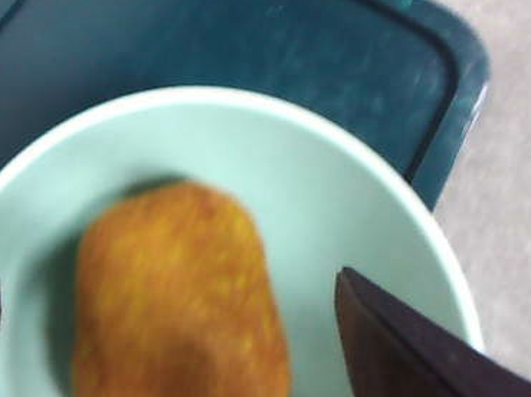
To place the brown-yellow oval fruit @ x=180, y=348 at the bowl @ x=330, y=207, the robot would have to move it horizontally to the right in the image.
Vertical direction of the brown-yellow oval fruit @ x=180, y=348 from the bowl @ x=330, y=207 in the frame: down
